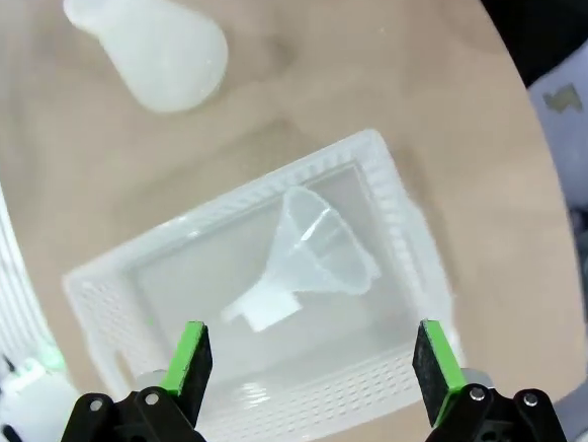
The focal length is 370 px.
Between the spot at pixel (154, 291) and the spot at pixel (448, 382), the one closer to the camera is the spot at pixel (448, 382).
distance from the spot at pixel (222, 255) to the spot at pixel (389, 262) is roughly 15.8 centimetres
The range from the camera to the spot at pixel (389, 262) is 33.5 centimetres.
The distance from the spot at pixel (448, 382) to the spot at pixel (354, 169) is 25.6 centimetres.
Taking depth into account, the spot at pixel (211, 181) and the spot at pixel (154, 291) are 12.5 centimetres apart.
From where the picture was taken, the spot at pixel (354, 169) is about 33.2 centimetres away.
